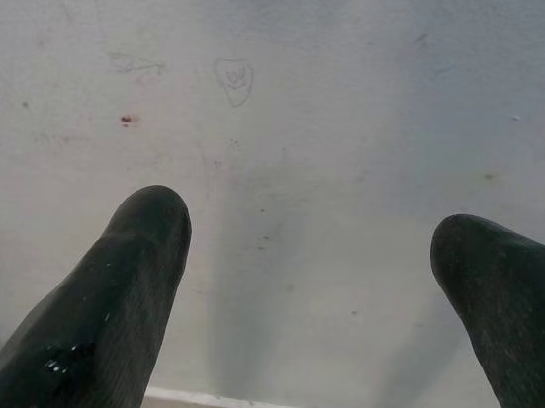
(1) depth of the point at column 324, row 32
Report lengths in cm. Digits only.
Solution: 30.3
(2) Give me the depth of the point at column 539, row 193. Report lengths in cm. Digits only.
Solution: 37.3
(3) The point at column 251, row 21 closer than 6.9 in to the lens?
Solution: no
